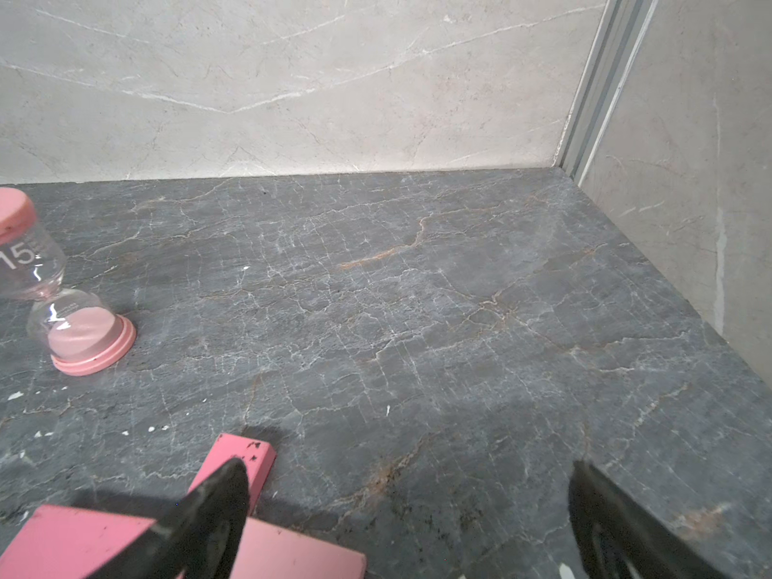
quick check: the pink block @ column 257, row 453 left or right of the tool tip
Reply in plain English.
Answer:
To reach the pink block @ column 257, row 453, the hand has to go left.
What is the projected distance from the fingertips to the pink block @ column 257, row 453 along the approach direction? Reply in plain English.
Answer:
Counting only the direction the gripper points, the pink block @ column 257, row 453 is ahead of the jaw tips by 4.9cm.
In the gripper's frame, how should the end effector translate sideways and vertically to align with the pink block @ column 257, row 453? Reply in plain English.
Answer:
The in-plane displacement from the gripper axis to the pink block @ column 257, row 453 amounts to 7.9cm to the left and 5.4cm down.
